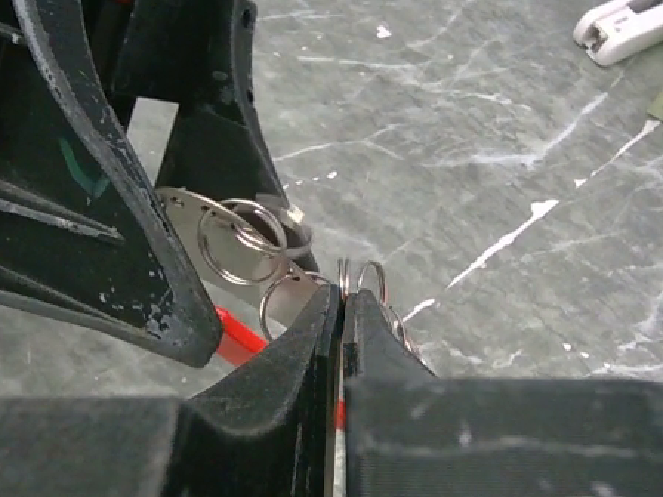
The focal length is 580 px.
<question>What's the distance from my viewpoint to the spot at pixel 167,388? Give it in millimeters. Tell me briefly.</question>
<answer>302mm from the camera.</answer>
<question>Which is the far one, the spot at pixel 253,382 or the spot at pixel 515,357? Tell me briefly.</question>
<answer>the spot at pixel 515,357</answer>
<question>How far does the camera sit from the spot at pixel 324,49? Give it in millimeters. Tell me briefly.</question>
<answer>Somewhere near 417mm.</answer>
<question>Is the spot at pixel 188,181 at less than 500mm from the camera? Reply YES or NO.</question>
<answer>YES</answer>
